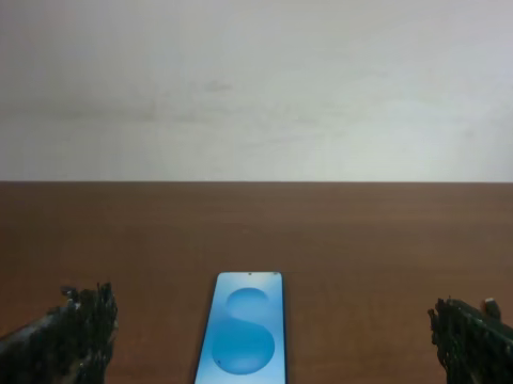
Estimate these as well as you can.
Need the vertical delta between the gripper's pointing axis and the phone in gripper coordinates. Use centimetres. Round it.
Down 18 centimeters.
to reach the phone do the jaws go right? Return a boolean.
False
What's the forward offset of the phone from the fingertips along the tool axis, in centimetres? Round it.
Roughly 15 centimeters.
